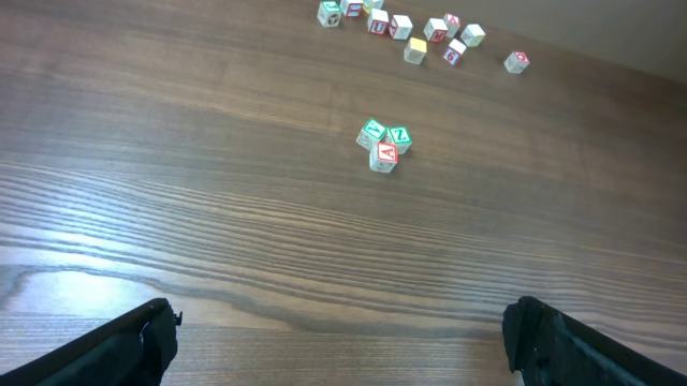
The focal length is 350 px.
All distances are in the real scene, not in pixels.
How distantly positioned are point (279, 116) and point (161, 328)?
0.439 meters

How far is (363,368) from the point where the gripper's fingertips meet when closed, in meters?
0.321

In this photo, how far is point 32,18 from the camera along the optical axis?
46.9 cm

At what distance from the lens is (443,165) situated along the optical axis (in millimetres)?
540

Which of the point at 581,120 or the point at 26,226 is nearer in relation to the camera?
the point at 26,226

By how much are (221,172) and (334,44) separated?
31.7 cm

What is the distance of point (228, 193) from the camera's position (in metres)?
0.426

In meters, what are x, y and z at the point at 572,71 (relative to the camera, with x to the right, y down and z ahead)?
(0.514, -0.278, 0.777)

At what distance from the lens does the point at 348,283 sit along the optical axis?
16.33 inches

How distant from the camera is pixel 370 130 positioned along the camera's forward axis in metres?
0.494

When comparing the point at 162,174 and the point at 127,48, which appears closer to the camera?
the point at 162,174

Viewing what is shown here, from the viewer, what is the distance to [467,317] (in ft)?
1.425

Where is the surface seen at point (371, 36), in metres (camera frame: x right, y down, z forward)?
(0.051, -0.291, 0.641)

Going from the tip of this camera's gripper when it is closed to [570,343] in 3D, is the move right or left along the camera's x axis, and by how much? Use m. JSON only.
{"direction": "right", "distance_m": 0.048}

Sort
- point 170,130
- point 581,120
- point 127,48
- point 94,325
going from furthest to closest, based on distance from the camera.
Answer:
point 581,120 → point 127,48 → point 170,130 → point 94,325

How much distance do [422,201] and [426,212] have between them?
1.8 centimetres

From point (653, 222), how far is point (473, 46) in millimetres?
464

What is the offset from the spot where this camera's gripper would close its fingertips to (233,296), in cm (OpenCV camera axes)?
(-11.9, 7.6, 27.9)

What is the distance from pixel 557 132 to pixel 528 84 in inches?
4.79

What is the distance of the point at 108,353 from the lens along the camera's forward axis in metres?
0.070

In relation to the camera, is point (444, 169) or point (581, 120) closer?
point (444, 169)

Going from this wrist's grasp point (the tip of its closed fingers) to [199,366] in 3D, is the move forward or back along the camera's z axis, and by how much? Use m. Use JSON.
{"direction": "forward", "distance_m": 0.243}

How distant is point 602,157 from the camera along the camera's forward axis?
2.161 ft

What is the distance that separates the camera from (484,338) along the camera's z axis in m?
0.428

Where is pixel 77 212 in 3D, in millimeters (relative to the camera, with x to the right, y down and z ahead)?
(-287, 20, 372)

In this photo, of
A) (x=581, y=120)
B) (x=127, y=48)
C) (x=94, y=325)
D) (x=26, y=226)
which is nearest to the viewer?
(x=94, y=325)

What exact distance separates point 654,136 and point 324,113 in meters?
0.729
